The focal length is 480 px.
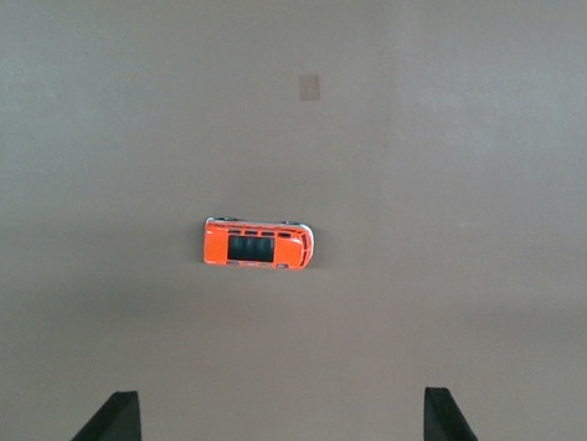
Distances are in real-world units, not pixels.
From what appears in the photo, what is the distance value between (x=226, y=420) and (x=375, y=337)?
8.45 inches

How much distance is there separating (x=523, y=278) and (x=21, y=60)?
2.102ft

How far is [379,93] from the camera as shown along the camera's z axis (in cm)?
55.0

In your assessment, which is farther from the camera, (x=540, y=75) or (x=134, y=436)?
(x=540, y=75)

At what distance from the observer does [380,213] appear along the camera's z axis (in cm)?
57.0

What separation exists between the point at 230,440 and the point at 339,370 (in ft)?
0.54

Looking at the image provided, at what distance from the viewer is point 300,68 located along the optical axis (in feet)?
1.79

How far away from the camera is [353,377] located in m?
0.60

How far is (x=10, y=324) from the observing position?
0.59 metres

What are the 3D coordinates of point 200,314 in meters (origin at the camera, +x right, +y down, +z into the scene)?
(-0.112, 0.114, 0.590)

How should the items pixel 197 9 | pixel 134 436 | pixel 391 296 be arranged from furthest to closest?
pixel 391 296 > pixel 197 9 > pixel 134 436

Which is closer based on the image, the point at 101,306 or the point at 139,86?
the point at 139,86

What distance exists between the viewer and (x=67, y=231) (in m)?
0.58

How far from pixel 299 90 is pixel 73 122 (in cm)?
26.1

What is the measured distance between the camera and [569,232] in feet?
1.87

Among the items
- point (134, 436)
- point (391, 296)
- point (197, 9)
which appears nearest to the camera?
point (134, 436)

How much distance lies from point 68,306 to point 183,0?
1.252 ft

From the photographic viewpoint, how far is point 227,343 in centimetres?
59.5

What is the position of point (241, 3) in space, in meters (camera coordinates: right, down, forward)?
(-0.058, -0.243, 0.538)

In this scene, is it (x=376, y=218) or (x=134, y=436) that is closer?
(x=134, y=436)

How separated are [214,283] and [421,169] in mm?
282

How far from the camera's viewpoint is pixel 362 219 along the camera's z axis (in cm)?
57.1

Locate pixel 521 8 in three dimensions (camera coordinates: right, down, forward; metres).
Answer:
(0.262, -0.243, 0.534)
